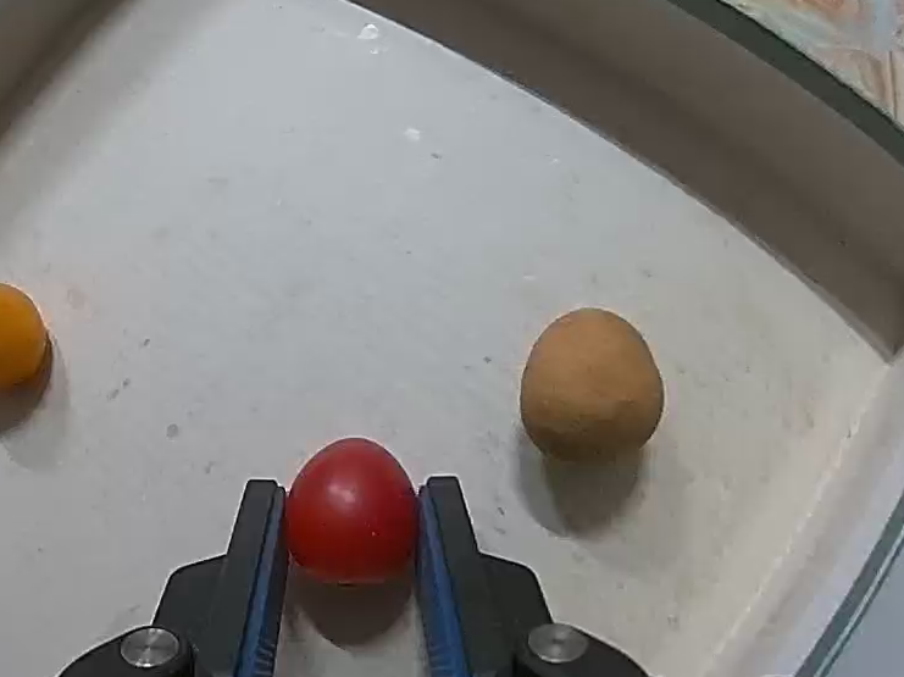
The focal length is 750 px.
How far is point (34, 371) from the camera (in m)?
0.147
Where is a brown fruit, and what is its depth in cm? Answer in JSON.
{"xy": [592, 383], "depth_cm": 10.9}
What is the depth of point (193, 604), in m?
0.088
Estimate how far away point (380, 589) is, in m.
0.127
